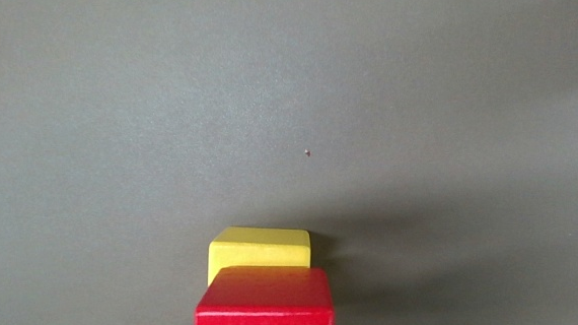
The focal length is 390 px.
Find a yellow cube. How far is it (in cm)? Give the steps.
Pixel: (240, 246)
Edges: (209, 257), (309, 239)
Span in pixels = √((309 - 209)² + (257 - 239)²) = 102 px
Physical span ≈ 5.2 cm
Depth = focal length × physical span / span in pixels = 390 × 5.2 / 102 = 19.9 cm
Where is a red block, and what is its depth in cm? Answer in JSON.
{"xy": [263, 319], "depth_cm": 14.2}
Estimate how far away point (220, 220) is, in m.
0.24
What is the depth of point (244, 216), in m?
0.23
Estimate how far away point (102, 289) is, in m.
0.24
